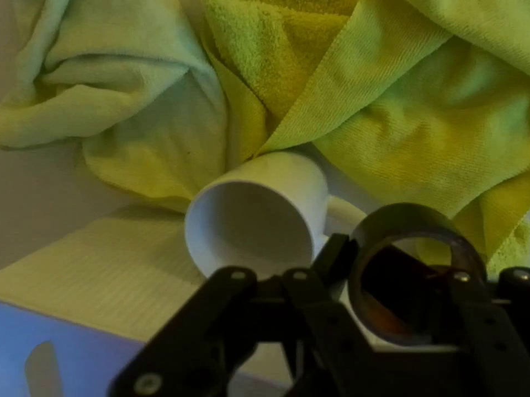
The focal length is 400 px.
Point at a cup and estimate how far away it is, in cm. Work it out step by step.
Pixel: (258, 213)
Edge pixels: (202, 272), (322, 172)
Span in pixels = √((322 − 202)² + (272 − 172)²) = 156 px
Actual span ≈ 10.9 cm
Distance = focal length × actual span / span in pixels = 400 × 10.9 / 156 = 27.9 cm
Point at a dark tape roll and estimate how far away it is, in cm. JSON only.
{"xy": [403, 221], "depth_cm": 15.1}
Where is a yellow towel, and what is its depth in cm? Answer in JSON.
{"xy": [425, 87], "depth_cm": 26.4}
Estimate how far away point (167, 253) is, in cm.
30.7
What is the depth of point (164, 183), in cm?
33.9
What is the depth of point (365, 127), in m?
0.272
